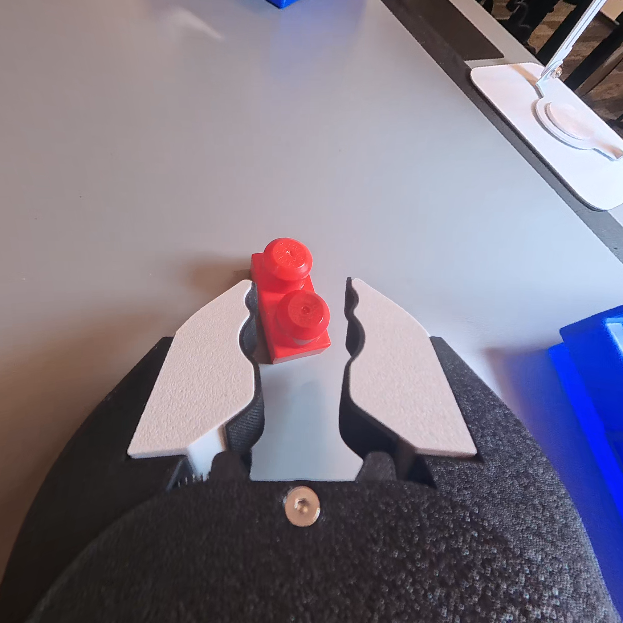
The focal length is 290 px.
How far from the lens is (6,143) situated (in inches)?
6.91

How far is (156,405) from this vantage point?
0.232 feet

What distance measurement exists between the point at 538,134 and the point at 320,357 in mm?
371

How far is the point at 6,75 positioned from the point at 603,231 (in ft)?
1.712

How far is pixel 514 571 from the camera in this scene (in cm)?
4.5

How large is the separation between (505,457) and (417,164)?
26.9 centimetres

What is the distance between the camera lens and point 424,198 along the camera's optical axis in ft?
0.828

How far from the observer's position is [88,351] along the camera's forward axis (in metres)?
0.147

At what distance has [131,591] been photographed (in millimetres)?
41

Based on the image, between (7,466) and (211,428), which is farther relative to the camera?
(7,466)

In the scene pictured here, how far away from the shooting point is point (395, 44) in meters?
0.340

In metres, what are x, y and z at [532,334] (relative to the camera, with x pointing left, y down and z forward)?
(-0.165, 0.017, 0.225)

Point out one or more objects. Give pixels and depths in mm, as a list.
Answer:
- red block (291,311): 139 mm
- round raised disc (566,123): 342 mm
- dark strip (444,43): 371 mm

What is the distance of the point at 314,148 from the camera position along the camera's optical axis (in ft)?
0.796

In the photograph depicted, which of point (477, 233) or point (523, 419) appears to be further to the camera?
point (477, 233)

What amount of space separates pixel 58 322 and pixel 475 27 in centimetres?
61.1

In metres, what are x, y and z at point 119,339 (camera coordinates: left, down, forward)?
(0.102, 0.014, 0.153)

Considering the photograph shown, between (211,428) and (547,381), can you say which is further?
(547,381)
